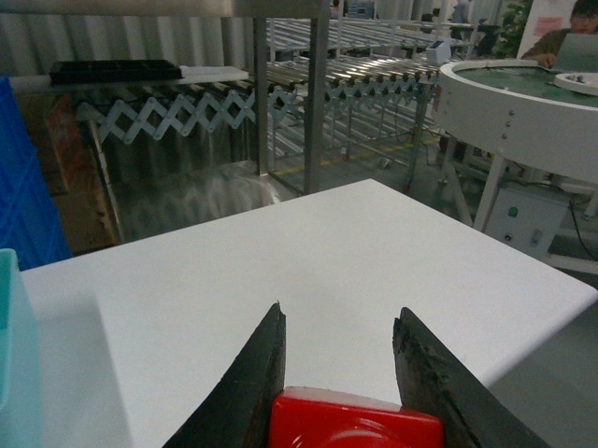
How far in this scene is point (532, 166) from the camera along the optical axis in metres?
1.418

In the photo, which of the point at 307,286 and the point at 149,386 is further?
the point at 307,286

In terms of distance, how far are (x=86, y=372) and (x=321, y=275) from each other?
32.1 cm

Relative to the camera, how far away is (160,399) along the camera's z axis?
37.6 cm

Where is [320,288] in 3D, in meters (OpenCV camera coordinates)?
(0.024, 0.081, 0.541)

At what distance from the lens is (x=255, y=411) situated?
0.212 ft

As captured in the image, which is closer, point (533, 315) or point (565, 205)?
point (533, 315)

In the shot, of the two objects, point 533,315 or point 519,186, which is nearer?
point 533,315

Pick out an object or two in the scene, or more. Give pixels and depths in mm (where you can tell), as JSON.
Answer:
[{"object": "white table", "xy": [308, 253]}, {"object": "shelf", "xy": [318, 84], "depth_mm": 1084}]

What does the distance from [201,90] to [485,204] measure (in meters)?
1.329

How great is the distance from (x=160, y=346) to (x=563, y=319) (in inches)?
20.68

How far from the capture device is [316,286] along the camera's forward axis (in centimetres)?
54.7

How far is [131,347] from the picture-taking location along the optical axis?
1.414 ft

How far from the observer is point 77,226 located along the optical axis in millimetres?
1026

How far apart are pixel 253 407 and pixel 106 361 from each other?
42.3cm

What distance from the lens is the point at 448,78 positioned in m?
1.744

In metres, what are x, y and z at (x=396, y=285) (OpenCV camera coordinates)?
(0.137, 0.078, 0.555)

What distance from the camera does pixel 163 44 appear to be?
77.58 inches
